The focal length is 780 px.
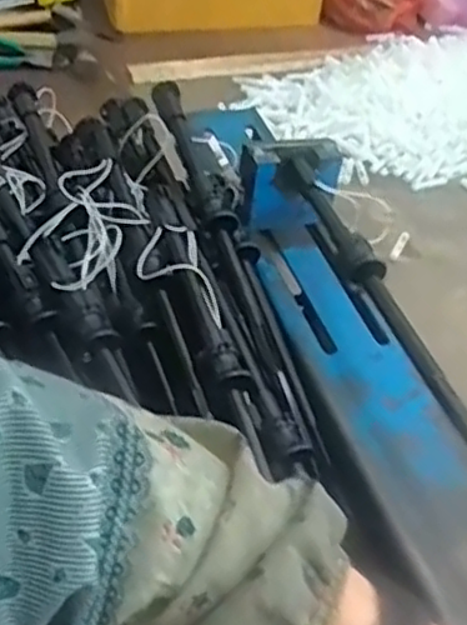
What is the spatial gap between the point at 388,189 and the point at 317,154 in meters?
0.24

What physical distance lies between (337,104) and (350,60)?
0.12 m

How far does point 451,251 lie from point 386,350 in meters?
0.24

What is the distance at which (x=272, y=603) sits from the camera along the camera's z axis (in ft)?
0.84

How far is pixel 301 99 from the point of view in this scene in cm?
90.0

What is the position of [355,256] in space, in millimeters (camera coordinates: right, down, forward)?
(89, -40, 569)

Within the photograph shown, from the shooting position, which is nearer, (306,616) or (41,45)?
(306,616)

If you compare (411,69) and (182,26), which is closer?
(411,69)

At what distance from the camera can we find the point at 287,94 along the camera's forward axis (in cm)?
90.9

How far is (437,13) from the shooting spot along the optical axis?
44.39 inches

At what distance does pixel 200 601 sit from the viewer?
252mm

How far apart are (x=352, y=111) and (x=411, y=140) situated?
0.242ft

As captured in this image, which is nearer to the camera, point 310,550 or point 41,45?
point 310,550

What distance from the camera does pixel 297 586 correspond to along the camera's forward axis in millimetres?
261

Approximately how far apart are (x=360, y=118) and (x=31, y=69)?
0.38 metres

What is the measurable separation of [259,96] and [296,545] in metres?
0.72

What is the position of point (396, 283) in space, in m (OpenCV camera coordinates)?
(0.145, -0.026, 0.692)

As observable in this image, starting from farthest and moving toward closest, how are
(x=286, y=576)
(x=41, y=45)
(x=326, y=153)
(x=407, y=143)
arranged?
(x=41, y=45) > (x=407, y=143) > (x=326, y=153) > (x=286, y=576)

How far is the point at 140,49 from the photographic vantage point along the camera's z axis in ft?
3.17

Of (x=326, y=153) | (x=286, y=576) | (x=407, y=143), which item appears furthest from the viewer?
(x=407, y=143)

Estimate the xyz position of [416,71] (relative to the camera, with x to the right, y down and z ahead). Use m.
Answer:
(0.211, -0.277, 0.906)

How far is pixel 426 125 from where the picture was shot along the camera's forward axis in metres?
0.87

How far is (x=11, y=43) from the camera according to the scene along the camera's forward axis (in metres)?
0.91
